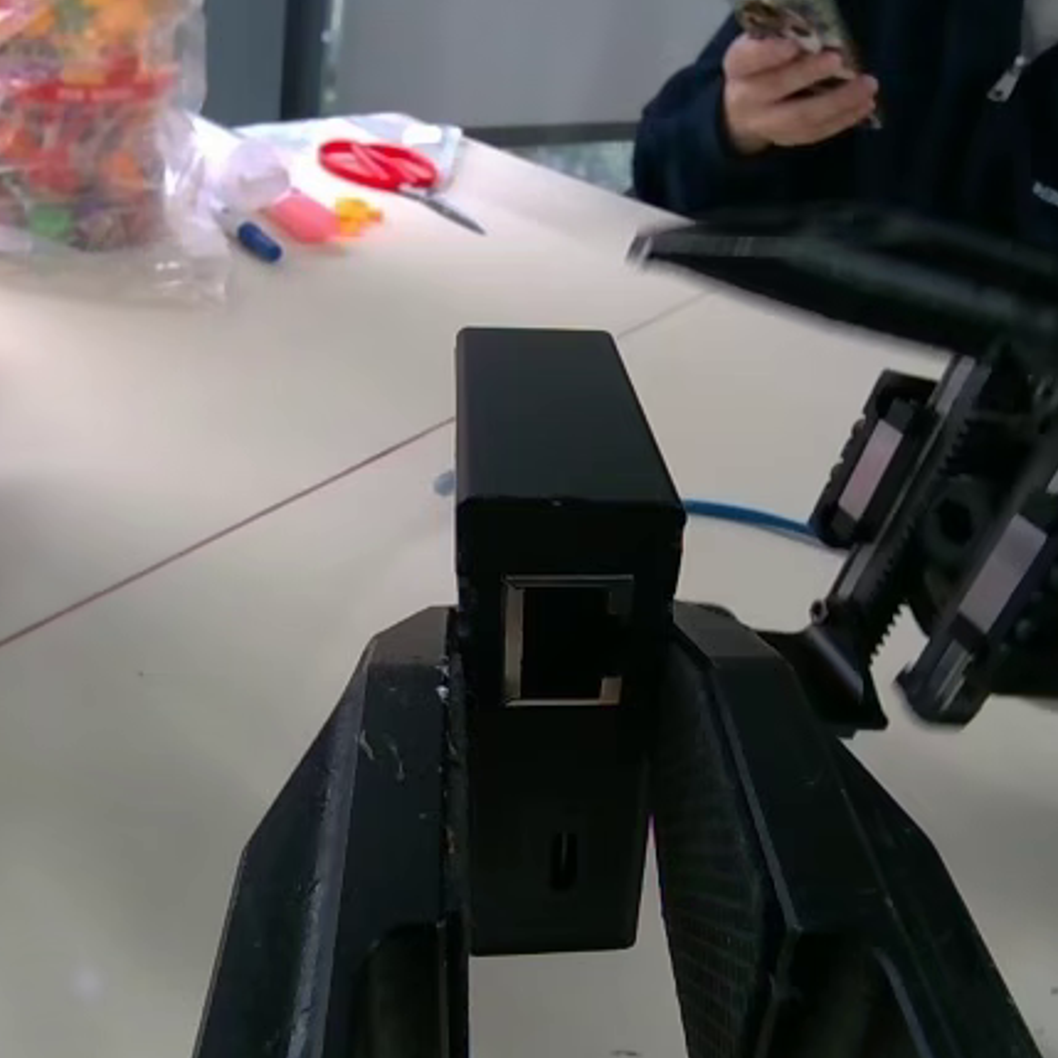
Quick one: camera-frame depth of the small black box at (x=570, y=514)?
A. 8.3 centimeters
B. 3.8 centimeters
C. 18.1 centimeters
A
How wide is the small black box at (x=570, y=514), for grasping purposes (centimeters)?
1.8 centimeters
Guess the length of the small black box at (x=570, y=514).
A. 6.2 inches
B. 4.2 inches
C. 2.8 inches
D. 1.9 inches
C
